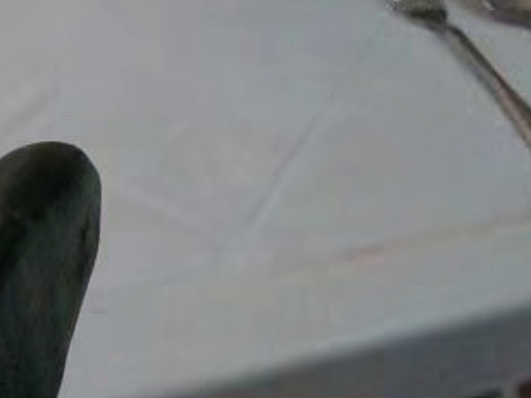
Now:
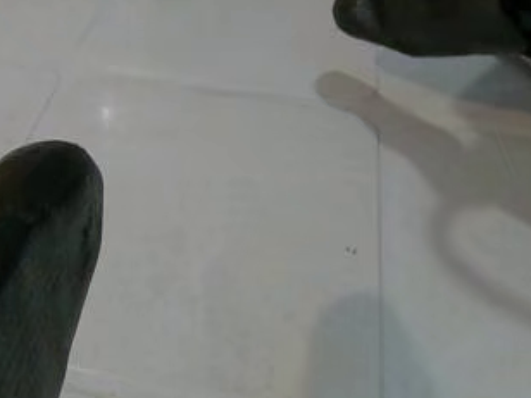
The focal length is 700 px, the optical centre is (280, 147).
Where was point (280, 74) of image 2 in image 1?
[291, 47]
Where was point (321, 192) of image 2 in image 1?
[279, 116]
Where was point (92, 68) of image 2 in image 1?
[165, 23]
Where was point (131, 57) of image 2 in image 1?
[195, 21]
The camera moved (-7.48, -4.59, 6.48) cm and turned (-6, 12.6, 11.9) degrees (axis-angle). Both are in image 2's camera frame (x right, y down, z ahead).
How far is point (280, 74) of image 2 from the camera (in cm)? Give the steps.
Same point in image 1: (291, 47)
Lens distortion: small
Without the rotation = (291, 47) rotated by (6, -12.6, -11.9) degrees = (105, -16)
Disparity in x = 105 - 280 = -175 px
Pixels from centre = 105 - 280 = -175 px
Depth = (focal length × move right - pixels from centre × move ahead) / disparity = (700 × (-7.48) - (-175) × 6.48) / (-175) = (-5236 - (-1134)) / (-175) = -4102 / (-175) = 23.4 cm
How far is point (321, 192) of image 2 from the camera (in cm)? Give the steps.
Same point in image 1: (279, 116)
Lens distortion: small
Without the rotation = (279, 116) rotated by (6, -12.6, -11.9) degrees = (108, 58)
Disparity in x = 108 - 321 = -213 px
Pixels from centre = 108 - 280 = -172 px
Depth = (focal length × move right - pixels from centre × move ahead) / disparity = (700 × (-7.48) - (-172) × 6.48) / (-213) = (-5236 - (-1114.56)) / (-213) = -4121.44 / (-213) = 19.3 cm
